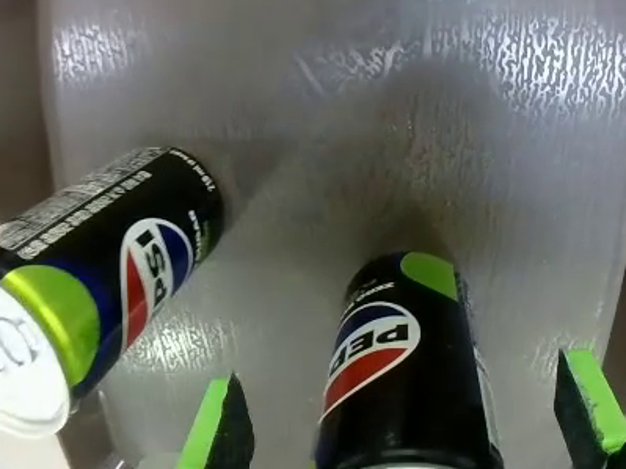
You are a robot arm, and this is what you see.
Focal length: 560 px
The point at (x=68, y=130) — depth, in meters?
0.228 meters
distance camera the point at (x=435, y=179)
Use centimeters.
20.9 centimeters
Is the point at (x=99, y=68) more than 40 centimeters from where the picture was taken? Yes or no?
no
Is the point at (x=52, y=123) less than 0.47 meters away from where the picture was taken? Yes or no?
yes
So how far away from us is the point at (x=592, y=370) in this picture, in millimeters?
117 millimeters
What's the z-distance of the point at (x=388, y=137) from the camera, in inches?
8.1 inches
